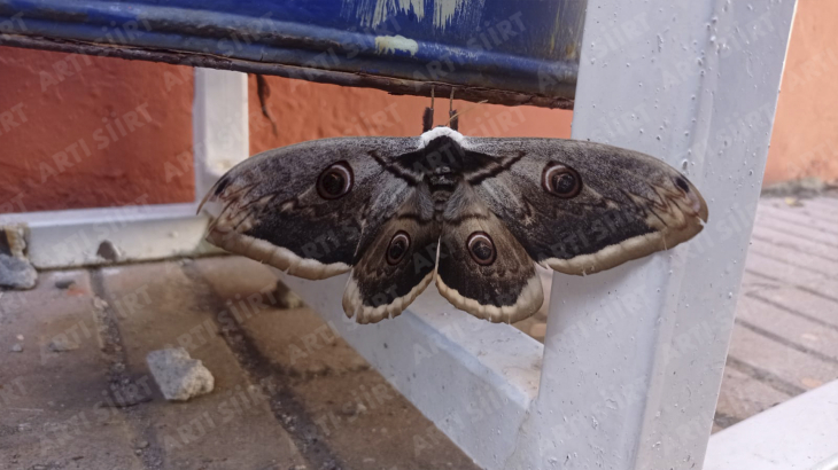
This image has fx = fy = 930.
Prompt: Which is the more faraway one, the large brown moth or the small rock on ground seen at 179,374?
Response: small rock on ground

Prompt: Is the large brown moth the larger one, or is the small rock on ground seen at 179,374?
Response: large brown moth

